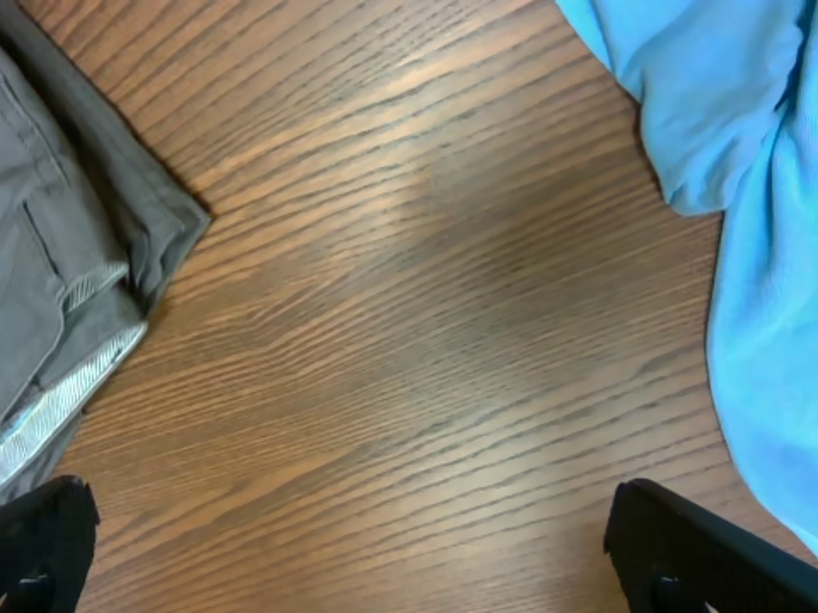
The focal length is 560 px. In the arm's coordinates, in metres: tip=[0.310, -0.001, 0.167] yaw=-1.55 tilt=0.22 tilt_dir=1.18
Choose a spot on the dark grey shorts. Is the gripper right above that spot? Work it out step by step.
Dark grey shorts: pixel (5, 230)
Going straight down, the gripper lands at: (429, 255)
Gap right in the image ≈ -0.234 m
Gap up in the image ≈ 0.001 m
Image right, in the arm's axes = (cos(yaw), sin(yaw)) = (cos(-1.55), sin(-1.55)) = (0.021, -1.000)
Image up, in the arm's axes = (-sin(yaw), cos(yaw)) = (1.000, 0.021)
Move = gap right * image right + gap up * image up = -0.234 * (0.021, -1.000) + 0.001 * (1.000, 0.021) = (-0.004, 0.234) m
Target = tip + move = (0.310, -0.001) + (-0.004, 0.234) = (0.306, 0.233) m
Distance to move = sqrt((-0.004)^2 + 0.234^2) = 0.234 m
Lined up (within 0.02 m)? 0.234 >= 0.02, so no
